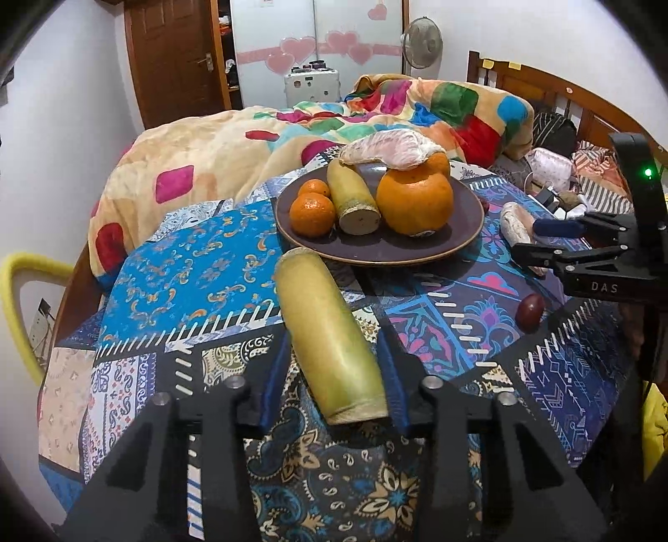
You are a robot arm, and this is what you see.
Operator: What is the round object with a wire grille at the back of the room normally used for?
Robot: Blowing air to cool people
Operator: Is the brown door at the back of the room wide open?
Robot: No, it looks closed.
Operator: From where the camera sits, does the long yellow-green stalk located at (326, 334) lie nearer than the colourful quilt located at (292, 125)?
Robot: yes
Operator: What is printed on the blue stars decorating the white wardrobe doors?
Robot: The decorations on the white doors are pink hearts, not blue stars.
